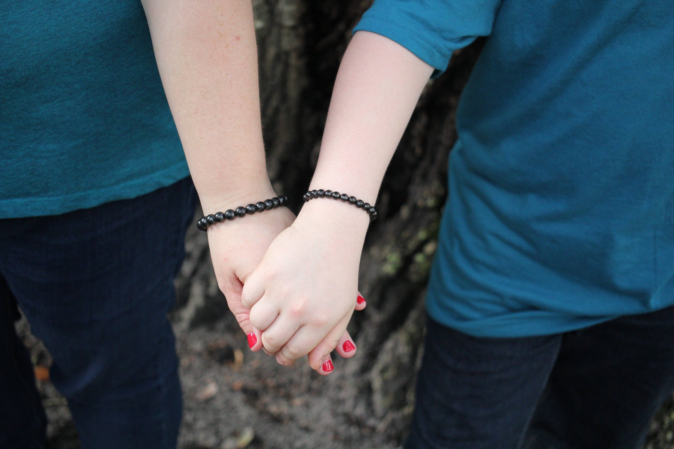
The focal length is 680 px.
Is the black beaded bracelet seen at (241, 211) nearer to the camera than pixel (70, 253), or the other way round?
black beaded bracelet seen at (241, 211)
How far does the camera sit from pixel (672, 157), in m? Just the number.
0.493
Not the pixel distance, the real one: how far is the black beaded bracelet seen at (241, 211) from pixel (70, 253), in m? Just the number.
0.169
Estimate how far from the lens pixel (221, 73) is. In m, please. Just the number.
0.438
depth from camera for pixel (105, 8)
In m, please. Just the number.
0.457
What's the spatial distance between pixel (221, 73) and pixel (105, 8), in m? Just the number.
0.096
